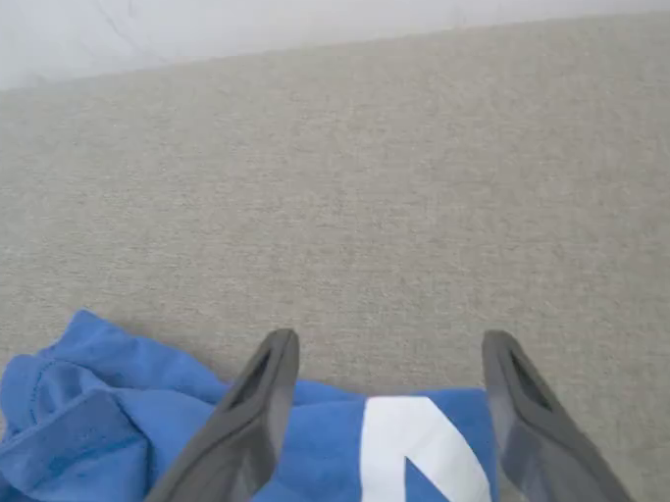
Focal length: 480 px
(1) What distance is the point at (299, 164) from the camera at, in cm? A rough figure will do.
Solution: I'd estimate 31 centimetres.
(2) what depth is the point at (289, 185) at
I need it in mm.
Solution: Estimated at 295 millimetres.
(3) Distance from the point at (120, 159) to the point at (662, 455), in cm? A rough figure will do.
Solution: About 37 centimetres, straight-line.
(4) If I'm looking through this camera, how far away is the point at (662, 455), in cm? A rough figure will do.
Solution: Looks like 16 centimetres.
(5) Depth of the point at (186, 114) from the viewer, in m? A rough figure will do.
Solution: I'd say 0.38 metres.
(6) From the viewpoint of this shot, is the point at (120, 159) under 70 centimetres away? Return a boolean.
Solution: true
